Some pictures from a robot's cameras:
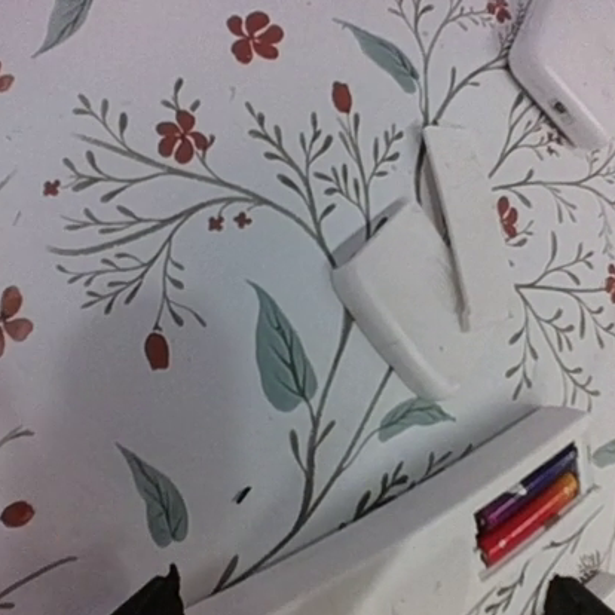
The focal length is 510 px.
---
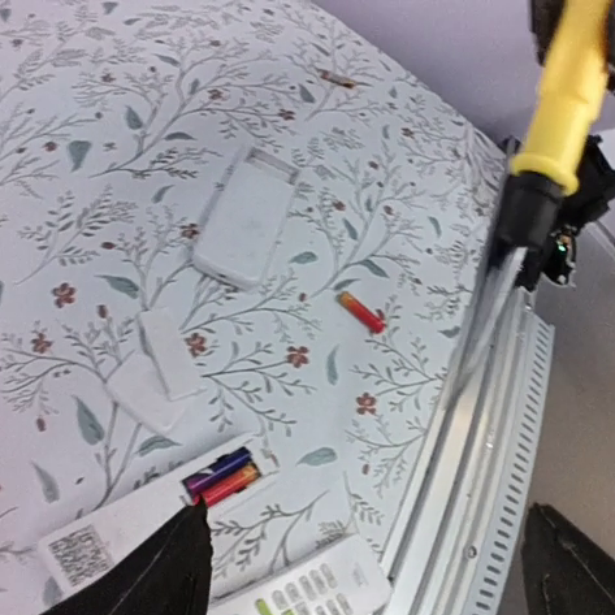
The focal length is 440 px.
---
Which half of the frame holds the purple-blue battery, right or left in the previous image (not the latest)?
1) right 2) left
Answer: 1
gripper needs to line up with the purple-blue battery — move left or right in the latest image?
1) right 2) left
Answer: 2
